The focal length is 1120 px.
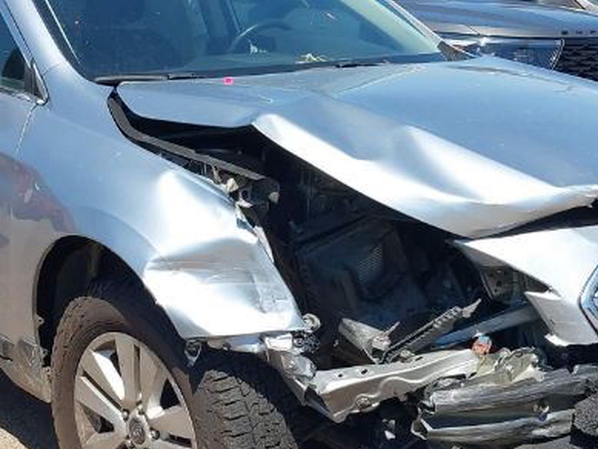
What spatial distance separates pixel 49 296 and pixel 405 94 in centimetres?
127

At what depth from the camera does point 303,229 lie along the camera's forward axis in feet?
10.1

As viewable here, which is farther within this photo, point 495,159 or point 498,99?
point 498,99

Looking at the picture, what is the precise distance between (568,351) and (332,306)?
628mm

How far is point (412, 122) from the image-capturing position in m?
3.04

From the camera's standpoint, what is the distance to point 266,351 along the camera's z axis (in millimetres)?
2762

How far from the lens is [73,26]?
11.8 feet

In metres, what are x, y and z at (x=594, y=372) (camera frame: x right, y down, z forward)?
(0.69, 0.35, 2.64)

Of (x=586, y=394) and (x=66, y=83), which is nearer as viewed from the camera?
(x=586, y=394)

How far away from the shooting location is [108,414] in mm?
3225

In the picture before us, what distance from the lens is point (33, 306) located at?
11.3 ft

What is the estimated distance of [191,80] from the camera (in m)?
3.52

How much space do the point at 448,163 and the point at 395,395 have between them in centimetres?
59

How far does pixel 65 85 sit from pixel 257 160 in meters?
0.67

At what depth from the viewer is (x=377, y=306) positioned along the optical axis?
2.98 m

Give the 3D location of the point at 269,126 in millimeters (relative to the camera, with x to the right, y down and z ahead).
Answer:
(-76, -251, 2897)

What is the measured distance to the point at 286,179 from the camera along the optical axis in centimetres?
316

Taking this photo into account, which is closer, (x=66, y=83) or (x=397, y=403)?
(x=397, y=403)

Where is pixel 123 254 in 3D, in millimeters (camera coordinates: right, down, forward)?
(-463, 79, 2945)

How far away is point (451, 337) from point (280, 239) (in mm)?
566

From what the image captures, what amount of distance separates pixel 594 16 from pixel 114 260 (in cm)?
675
